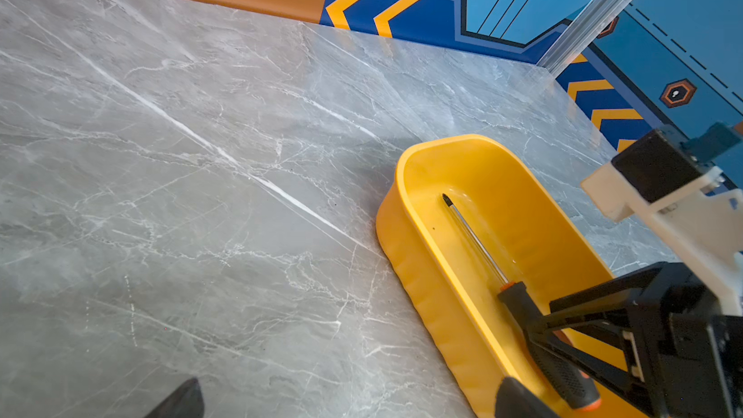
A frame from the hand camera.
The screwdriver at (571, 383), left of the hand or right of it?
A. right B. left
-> A. right
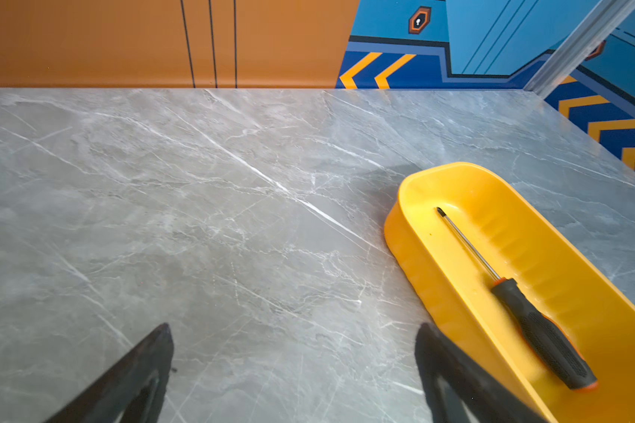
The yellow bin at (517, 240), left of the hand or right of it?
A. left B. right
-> B. right
